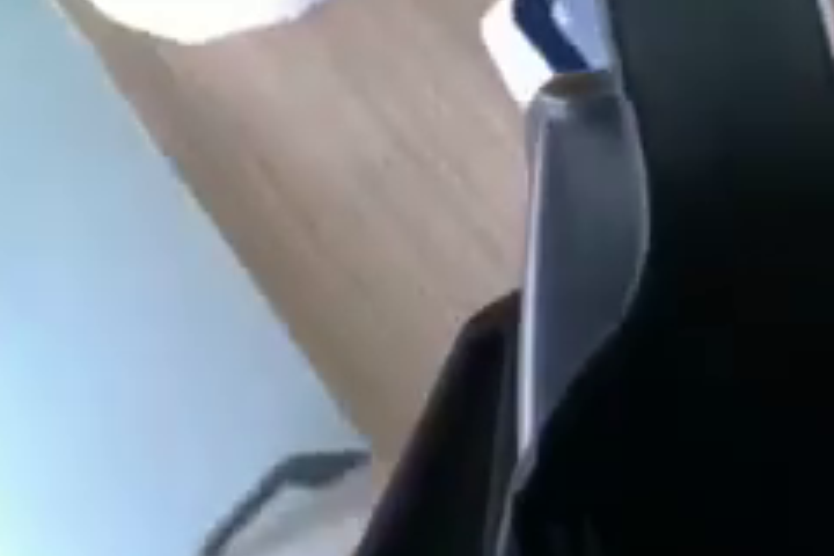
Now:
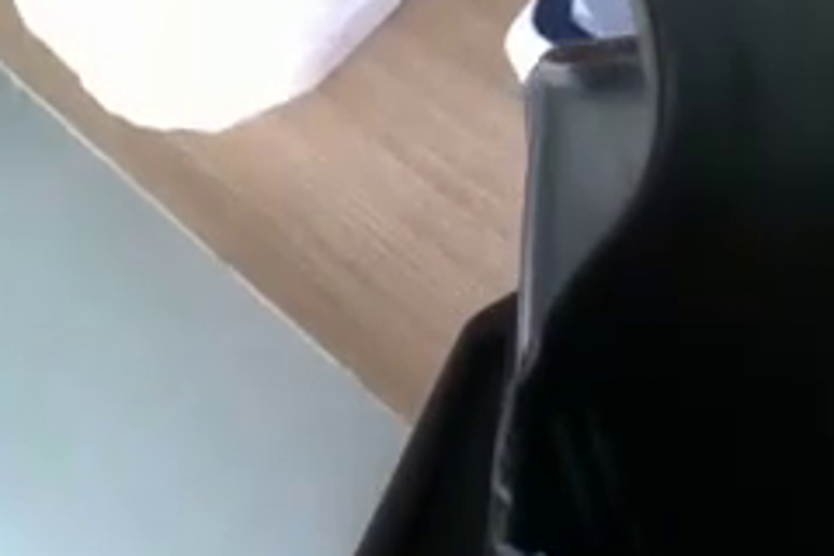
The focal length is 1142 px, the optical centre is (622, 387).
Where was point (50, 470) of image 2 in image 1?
[23, 301]
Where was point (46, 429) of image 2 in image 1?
[26, 259]
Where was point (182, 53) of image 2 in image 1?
out of view
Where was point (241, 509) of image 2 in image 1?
[202, 377]
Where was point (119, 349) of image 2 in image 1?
[111, 194]
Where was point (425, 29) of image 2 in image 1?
out of view
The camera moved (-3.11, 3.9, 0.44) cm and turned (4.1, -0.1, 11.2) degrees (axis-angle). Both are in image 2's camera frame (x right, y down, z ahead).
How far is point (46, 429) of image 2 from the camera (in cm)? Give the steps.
Same point in image 1: (26, 259)
Lens distortion: small
Corrected for the turn = (26, 259) rotated by (-4.1, 0.1, -11.2) degrees = (24, 458)
Parallax in y = 458 − 429 = 29 px
Pixels from centre = 458 − 387 = 71 px
Depth = (focal length × move down − pixels from centre × move ahead) / parallax = (1142 × 3.9 − 71 × 0.44) / 29 = (4453.8 − 31.24) / 29 = 4422.56 / 29 = 152.5 cm
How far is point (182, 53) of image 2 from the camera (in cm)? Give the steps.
Same point in image 1: out of view, so can't triangulate
Estimated depth ≈ 46.4 cm
